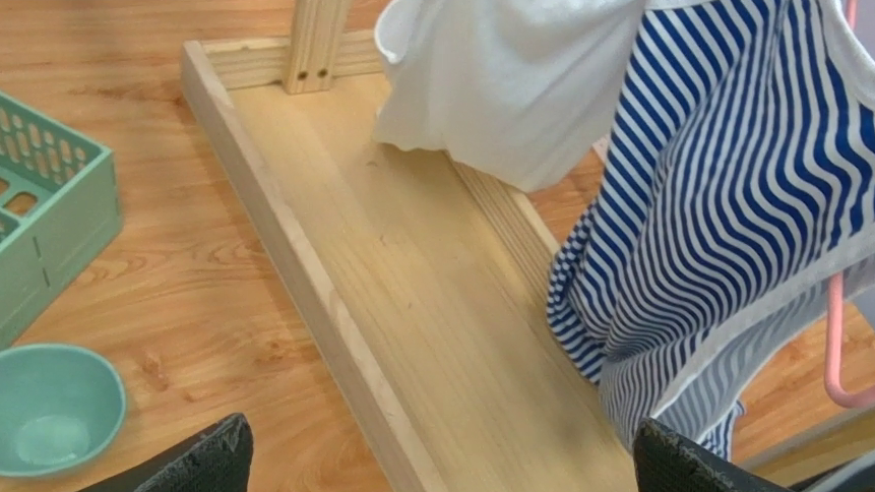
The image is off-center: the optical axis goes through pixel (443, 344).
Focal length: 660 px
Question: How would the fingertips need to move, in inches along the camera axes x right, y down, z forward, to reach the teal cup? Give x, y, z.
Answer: (-10.8, 1.2, 11.1)

